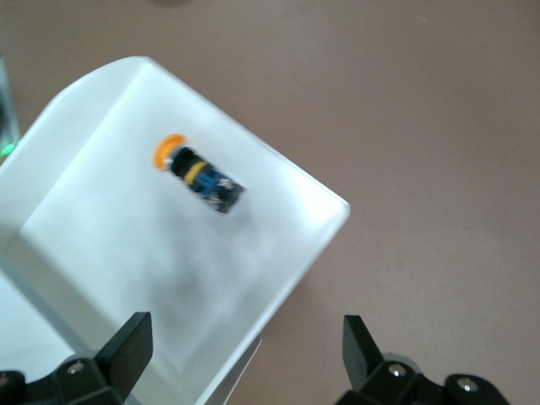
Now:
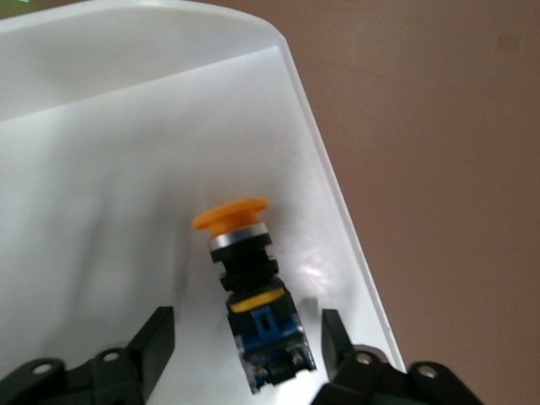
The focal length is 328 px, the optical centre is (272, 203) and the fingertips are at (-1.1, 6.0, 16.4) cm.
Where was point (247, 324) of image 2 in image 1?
[198, 185]
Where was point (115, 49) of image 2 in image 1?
[70, 120]
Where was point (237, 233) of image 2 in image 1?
[172, 152]
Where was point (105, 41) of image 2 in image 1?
[64, 120]
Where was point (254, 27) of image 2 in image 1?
[126, 64]
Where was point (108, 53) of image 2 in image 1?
[69, 124]
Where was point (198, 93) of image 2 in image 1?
[125, 113]
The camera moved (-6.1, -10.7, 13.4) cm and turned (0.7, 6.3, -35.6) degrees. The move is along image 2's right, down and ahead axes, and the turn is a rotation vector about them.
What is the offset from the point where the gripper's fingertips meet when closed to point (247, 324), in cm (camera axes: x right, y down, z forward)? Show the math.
Same point in image 1: (198, 185)
Lens distortion: small
Without the rotation = (198, 185) rotated by (-0.7, -6.3, 35.6) degrees = (186, 137)
Disparity in y = 137 - 324 = -187 px
Pixels from centre = 137 - 203 = -66 px
Depth = (focal length * move down - pixels from centre * move ahead) / disparity = (328 * (-10.7) - (-66) * 13.4) / (-187) = (-3509.6 - (-884.4)) / (-187) = -2625.2 / (-187) = 14.0 cm
Right of the camera = (x - centre x) * depth / focal length = (247 - 272) * 14.0 / 328 = -1.1 cm
Down from the camera = (y - centre y) * depth / focal length = (324 - 203) * 14.0 / 328 = 5.2 cm
From the fingertips = (right, down, depth) - fingertips = (-1.1, 5.2, 14.0) - (-1.1, 6.0, 16.4) = (0.0, -0.8, -2.4) cm
Would closing now pinch that exact spot? maybe
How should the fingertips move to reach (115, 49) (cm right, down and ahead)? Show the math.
Same point in image 1: (70, 120)
Lens distortion: too large to triangulate
Depth ~ 15.2 cm
Right of the camera ~ -7.4 cm
Down from the camera ~ -7.3 cm
From the fingertips = (right, down, depth) - fingertips = (-7.4, -7.3, 15.2) - (-1.1, 6.0, 16.4) = (-6.3, -13.3, -1.2) cm
Would closing now pinch that exact spot? no
